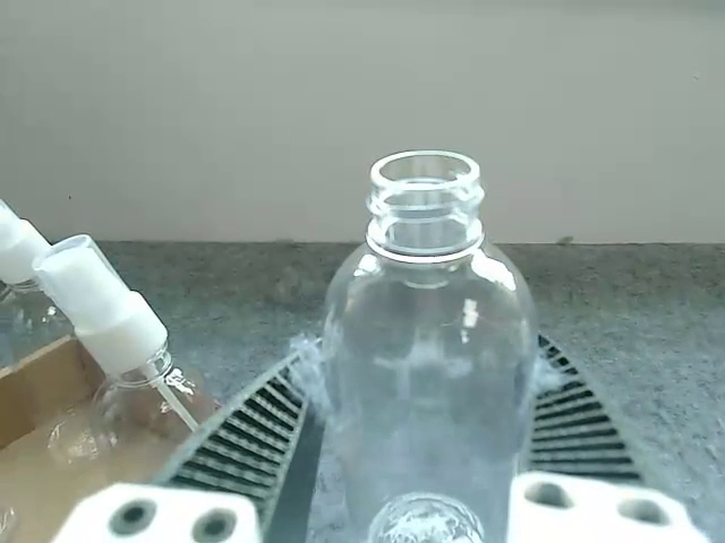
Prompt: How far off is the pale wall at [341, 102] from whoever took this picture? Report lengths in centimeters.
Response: The pale wall at [341, 102] sits about 41.7 cm away.

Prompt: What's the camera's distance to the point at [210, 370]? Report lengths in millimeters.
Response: I'd say 322 mm.

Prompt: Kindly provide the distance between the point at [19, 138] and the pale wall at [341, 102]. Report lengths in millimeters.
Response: 264 mm or so.

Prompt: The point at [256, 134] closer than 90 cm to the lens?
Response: yes

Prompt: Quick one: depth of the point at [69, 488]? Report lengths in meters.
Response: The depth is 0.245 m.

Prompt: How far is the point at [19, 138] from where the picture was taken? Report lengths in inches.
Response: Approximately 16.5 in.

